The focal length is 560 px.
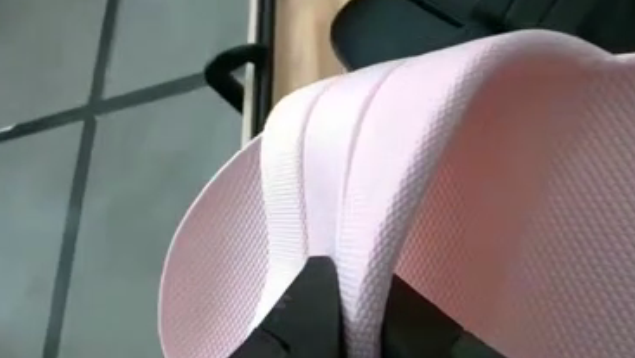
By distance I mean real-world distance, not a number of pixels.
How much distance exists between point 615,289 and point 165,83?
2096 mm

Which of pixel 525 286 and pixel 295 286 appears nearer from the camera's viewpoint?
pixel 295 286

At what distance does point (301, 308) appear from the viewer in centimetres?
8.0

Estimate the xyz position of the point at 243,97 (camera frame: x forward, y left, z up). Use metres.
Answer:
(0.776, 0.103, 0.112)

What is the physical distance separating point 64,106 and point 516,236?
2450mm

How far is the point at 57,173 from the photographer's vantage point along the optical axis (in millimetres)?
2172

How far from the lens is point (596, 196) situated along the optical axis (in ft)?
0.43

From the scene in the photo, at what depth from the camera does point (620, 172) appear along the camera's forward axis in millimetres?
130

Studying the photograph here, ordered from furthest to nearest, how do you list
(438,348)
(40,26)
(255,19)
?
1. (40,26)
2. (255,19)
3. (438,348)

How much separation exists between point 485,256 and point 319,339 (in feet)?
0.25

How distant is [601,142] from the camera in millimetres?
130

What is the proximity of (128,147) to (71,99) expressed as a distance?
46.6 cm

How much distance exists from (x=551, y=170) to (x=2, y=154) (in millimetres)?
2646

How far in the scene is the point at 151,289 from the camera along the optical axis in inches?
69.53

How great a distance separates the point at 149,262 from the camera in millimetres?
1812

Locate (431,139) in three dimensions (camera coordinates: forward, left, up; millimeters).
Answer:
(88, -18, 6)

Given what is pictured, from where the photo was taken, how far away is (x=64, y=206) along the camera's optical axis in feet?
6.83

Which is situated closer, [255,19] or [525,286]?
[525,286]

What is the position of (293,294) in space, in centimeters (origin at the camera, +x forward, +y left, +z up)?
(8.6, 0.4, -1.8)

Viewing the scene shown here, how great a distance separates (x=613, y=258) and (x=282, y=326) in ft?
0.31

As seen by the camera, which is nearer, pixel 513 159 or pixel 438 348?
pixel 438 348

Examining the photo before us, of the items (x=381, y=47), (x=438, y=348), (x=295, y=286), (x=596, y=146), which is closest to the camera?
(x=438, y=348)

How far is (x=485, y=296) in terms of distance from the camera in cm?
13.4
